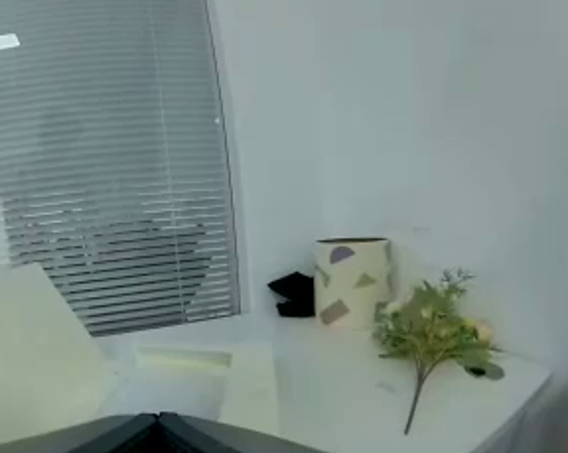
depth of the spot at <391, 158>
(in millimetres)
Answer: 711 millimetres
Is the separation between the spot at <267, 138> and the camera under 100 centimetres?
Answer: yes
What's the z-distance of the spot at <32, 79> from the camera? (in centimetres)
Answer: 53.4 centimetres
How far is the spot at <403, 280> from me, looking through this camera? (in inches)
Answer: 27.4 inches
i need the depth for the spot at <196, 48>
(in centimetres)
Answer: 75.4 centimetres
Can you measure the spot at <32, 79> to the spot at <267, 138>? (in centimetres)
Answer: 62.6 centimetres
